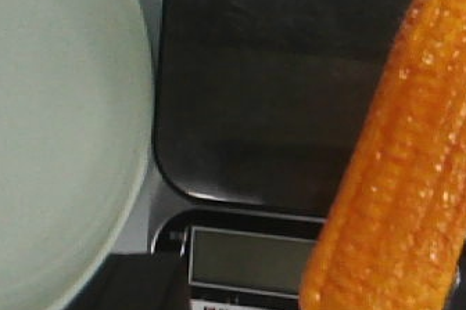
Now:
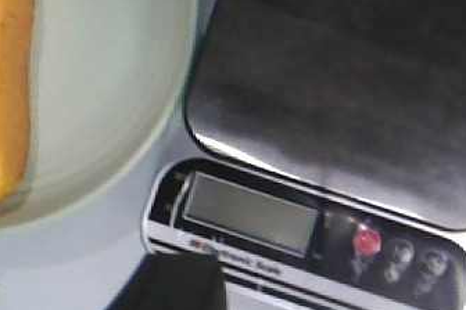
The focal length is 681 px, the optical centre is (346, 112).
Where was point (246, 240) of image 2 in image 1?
[263, 295]
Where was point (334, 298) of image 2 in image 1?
out of view
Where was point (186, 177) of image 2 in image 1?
[183, 236]
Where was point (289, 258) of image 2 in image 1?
hidden
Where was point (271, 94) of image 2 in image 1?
[243, 117]
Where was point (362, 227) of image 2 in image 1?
hidden
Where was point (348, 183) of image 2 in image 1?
hidden
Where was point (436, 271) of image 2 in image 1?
out of view
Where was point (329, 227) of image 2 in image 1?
hidden
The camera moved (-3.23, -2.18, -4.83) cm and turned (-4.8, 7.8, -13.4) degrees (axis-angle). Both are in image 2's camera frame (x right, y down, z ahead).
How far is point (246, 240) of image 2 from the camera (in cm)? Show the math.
Match in image 1: (263, 295)
Lens distortion: small
With the camera's turn undone = (263, 295) rotated by (4.8, -7.8, 13.4) degrees = (135, 205)
Parallax in x = 135 - 246 = -111 px
Pixels from centre = 135 - 346 = -211 px
Depth = (focal length * move right - pixels from centre * move ahead) / parallax = (681 * (-3.23) - (-211) * (-4.83)) / (-111) = (-2199.63 - 1019.13) / (-111) = -3218.76 / (-111) = 29.0 cm
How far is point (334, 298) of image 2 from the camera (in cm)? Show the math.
Match in image 1: out of view, so can't triangulate
Depth by eye: about 28.8 cm
